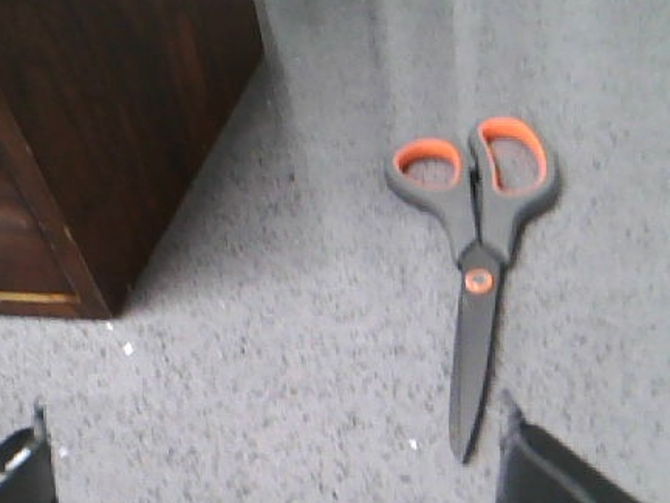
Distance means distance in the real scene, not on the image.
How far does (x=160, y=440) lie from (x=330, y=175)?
17.3cm

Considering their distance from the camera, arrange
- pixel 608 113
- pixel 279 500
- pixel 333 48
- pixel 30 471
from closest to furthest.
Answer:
pixel 30 471, pixel 279 500, pixel 608 113, pixel 333 48

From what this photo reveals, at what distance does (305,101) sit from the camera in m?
0.463

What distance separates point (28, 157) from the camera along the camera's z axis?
279 millimetres

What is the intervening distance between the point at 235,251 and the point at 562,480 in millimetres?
284

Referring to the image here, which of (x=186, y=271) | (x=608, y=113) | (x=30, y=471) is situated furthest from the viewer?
(x=608, y=113)

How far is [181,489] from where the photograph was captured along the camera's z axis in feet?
0.879

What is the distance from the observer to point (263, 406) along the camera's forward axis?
0.291 m

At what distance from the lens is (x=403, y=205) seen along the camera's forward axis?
0.372 m

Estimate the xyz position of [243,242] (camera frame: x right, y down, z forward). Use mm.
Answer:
(-45, -5, 369)

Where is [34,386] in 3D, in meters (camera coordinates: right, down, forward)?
(-0.128, 0.058, 0.316)

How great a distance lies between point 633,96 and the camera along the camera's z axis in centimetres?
40.8

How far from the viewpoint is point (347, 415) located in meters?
0.282

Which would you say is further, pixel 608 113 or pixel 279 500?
pixel 608 113

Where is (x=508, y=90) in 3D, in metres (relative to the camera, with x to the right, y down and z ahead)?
(0.096, -0.089, 0.433)

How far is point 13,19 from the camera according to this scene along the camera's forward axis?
267 mm

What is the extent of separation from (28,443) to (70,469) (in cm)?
19.5

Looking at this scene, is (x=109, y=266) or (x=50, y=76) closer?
(x=50, y=76)

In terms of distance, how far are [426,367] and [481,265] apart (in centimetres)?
5.4

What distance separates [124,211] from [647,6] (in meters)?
0.338

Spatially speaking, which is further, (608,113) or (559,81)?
(559,81)

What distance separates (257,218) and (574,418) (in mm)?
182

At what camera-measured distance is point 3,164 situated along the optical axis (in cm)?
28.3
